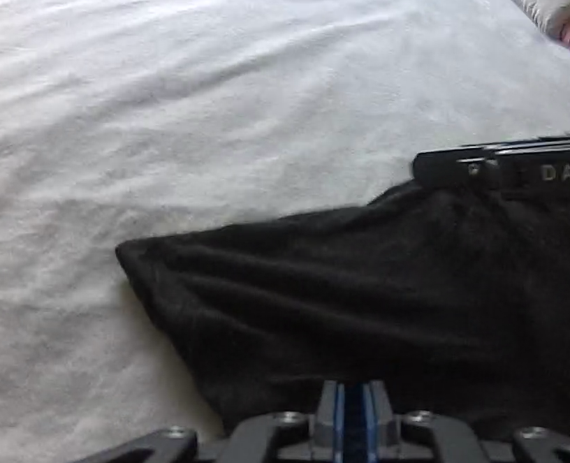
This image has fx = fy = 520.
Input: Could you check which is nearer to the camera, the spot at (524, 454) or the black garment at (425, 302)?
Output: The spot at (524, 454) is closer to the camera.
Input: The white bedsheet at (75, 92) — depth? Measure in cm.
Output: Around 28.7 cm.
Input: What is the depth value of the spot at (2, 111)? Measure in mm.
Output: The spot at (2, 111) sits about 260 mm away.
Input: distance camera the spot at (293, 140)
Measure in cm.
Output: About 28.9 cm from the camera.
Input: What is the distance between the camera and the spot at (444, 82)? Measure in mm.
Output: 420 mm or so.
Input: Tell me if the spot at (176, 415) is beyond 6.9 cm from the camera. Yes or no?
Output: yes
